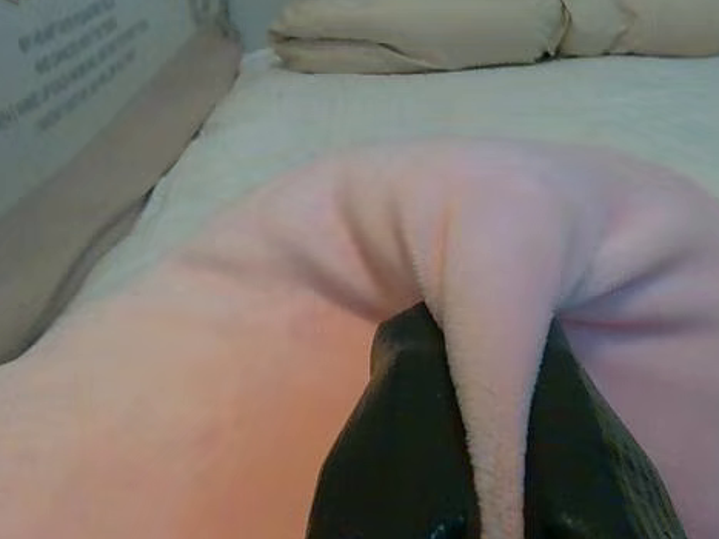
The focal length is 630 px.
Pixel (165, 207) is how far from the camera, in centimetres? Estimated at 65.5 centimetres.
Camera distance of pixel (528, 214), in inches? I'd estimate 3.5 inches.
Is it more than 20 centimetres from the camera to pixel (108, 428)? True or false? false
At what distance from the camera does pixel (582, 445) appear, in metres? Depth: 0.060 metres.
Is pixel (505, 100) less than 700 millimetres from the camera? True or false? false
